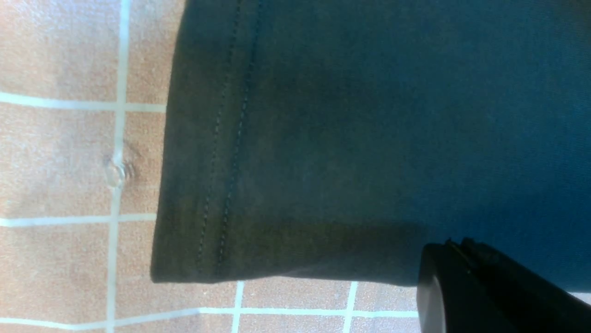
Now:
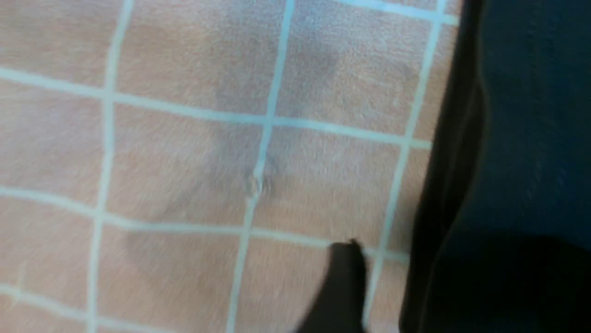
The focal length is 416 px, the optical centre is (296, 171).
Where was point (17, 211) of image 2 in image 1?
out of view
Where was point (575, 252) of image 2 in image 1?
on the gripper
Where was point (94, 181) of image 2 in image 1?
out of view
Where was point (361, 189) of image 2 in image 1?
hidden
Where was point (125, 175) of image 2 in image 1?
out of view
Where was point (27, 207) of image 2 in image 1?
out of view
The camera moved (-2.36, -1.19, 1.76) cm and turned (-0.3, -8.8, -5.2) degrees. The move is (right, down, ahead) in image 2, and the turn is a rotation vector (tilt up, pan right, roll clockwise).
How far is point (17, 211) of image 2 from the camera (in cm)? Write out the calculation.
Same point in image 1: out of view, so can't triangulate
Estimated depth ≈ 14.3 cm
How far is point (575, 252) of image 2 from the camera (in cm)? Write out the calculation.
Same point in image 1: it moves with the camera, so can't triangulate
Estimated depth ≈ 10.6 cm
